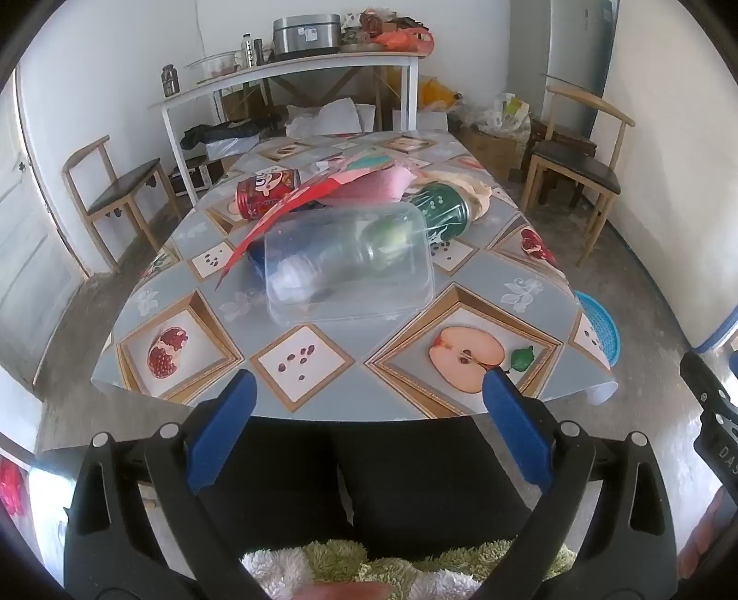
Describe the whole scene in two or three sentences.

A table with a fruit-patterned covering stands in a room with pale walls, and a clear plastic container, cans and some colourful items are piled on it. Wooden chairs with dark seats stand on either side, and a white table at the back holds a silver appliance and other household things. Black gripper parts with blue tips are visible in the foreground.

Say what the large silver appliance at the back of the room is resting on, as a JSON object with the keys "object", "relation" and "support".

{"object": "silver appliance", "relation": "on", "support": "white table"}

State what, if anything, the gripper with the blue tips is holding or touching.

The gripper is open and isn't holding anything.

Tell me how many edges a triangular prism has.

A triangular prism has nine edges.

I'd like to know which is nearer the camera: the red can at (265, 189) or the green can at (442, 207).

the green can

